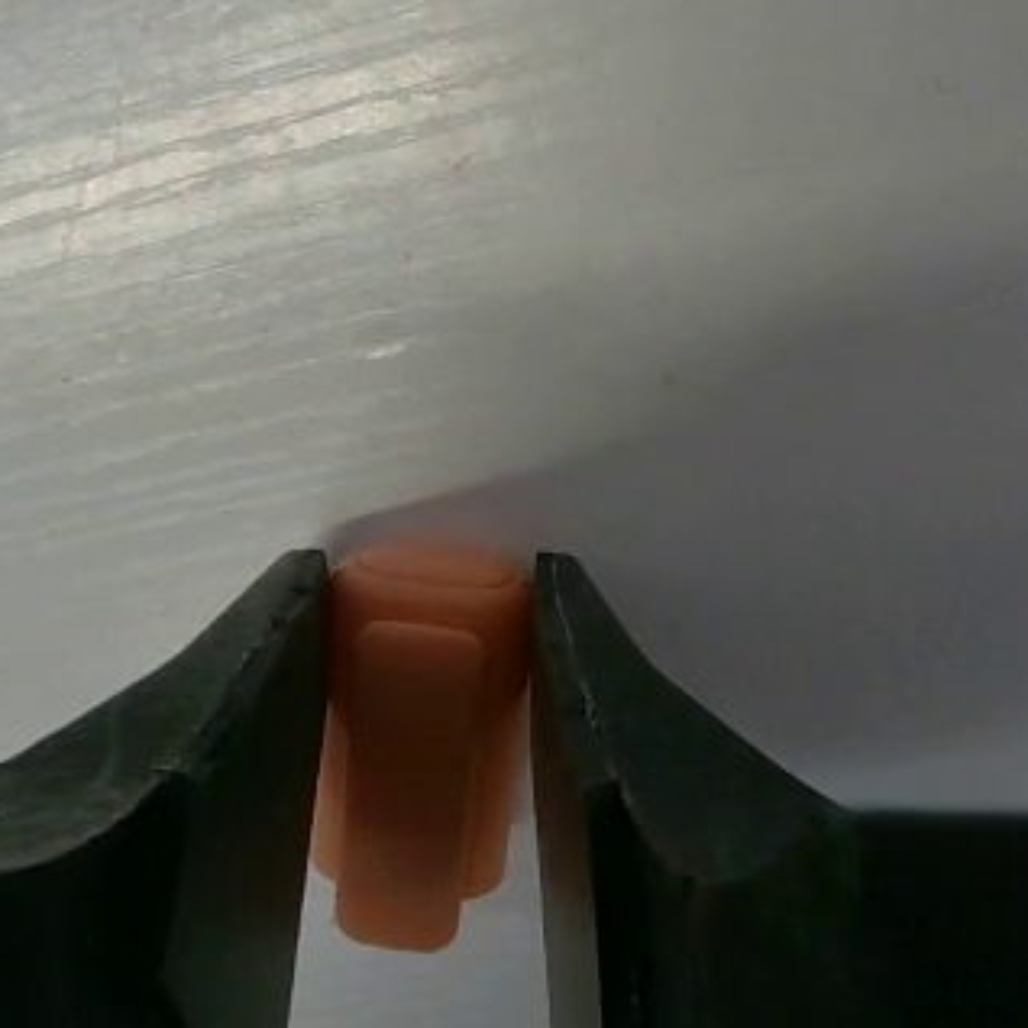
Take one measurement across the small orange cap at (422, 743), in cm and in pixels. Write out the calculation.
Real span ~ 4.4 cm
Edges: (405, 947), (440, 548)
Span in pixels = sqrt((440 - 405)**2 + (947 - 548)**2) = 401 px
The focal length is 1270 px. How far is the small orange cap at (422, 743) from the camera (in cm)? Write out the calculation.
Depth = focal length * real span / span in pixels = 1270 * 4.4 / 401 = 13.9 cm
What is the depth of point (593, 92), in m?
0.14
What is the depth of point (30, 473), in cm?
15.5
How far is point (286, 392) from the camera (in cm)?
14.8
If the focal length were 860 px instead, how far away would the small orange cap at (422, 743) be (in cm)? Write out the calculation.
Depth = focal length * real span / span in pixels = 860 * 4.4 / 401 = 9.4 cm
